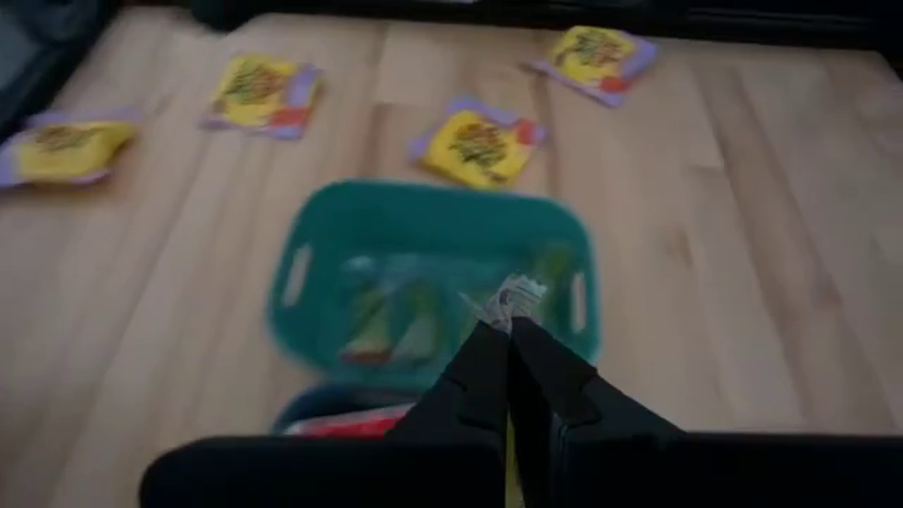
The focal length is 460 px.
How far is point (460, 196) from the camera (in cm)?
24.8
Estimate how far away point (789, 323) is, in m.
0.281
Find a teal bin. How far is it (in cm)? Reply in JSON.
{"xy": [384, 233], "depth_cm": 27.4}
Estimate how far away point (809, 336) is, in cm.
27.7
